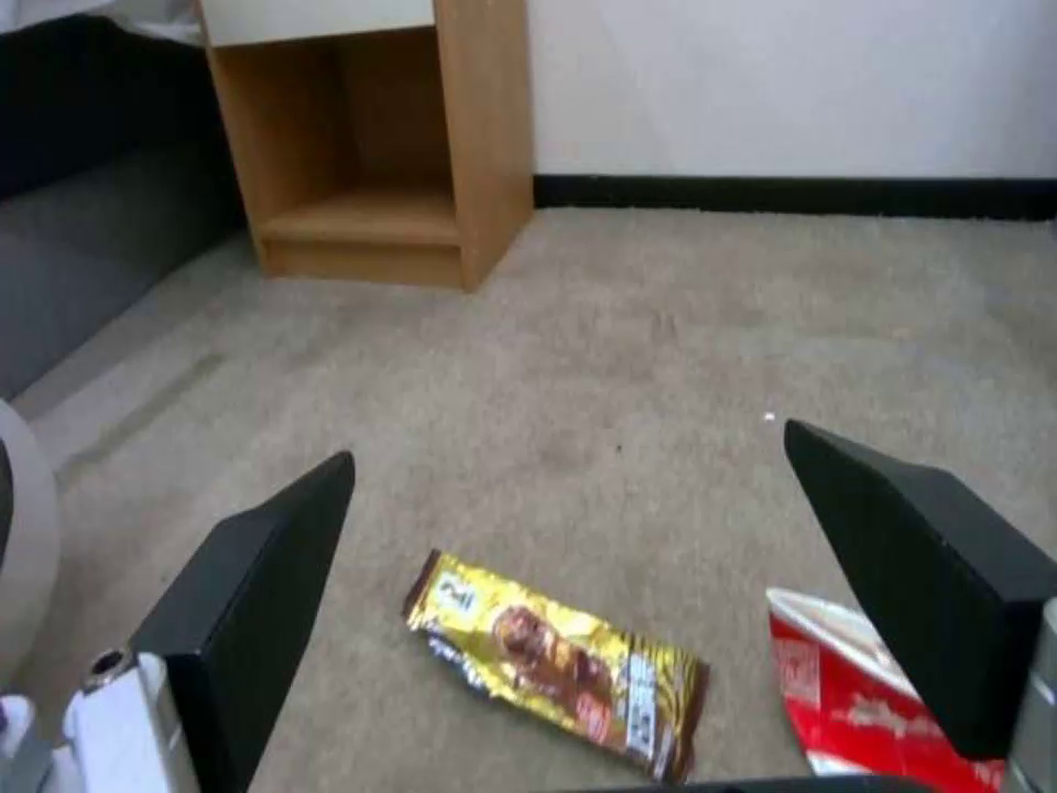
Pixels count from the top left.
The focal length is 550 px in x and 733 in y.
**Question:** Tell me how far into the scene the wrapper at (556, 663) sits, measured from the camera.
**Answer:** I'd estimate 13.8 inches.

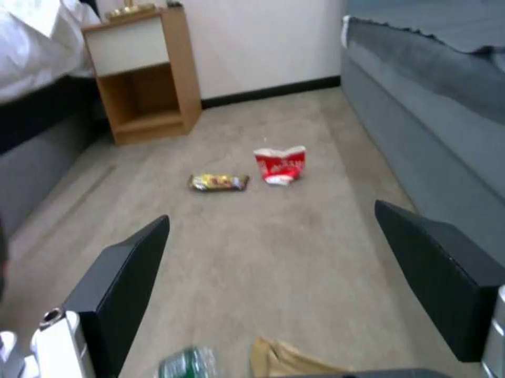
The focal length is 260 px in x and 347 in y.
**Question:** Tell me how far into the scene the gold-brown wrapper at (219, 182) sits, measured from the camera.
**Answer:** I'd estimate 33.8 inches.

